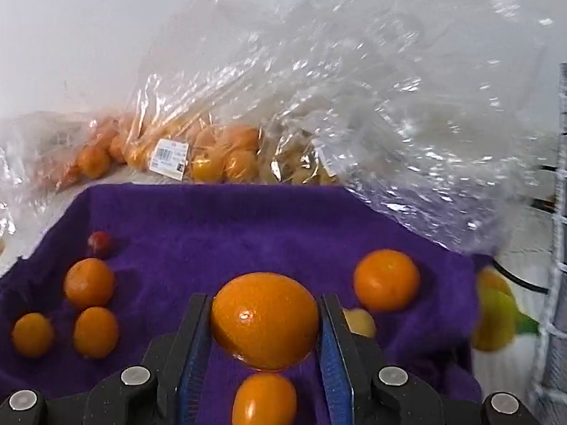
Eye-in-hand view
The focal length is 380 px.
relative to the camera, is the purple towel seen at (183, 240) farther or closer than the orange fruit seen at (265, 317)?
Farther.
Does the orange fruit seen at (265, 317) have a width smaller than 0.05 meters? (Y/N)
Y.
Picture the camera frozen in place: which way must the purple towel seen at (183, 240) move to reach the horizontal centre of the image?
Right.
